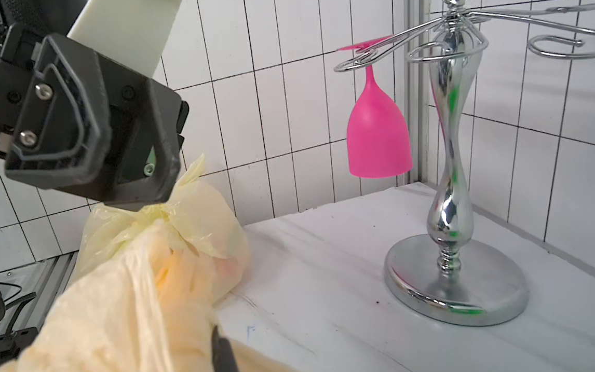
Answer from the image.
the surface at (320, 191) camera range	30 inches.
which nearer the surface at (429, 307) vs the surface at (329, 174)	The surface at (429, 307).
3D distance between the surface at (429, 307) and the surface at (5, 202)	28 inches.
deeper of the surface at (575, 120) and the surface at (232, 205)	The surface at (232, 205).
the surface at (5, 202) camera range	22 inches.
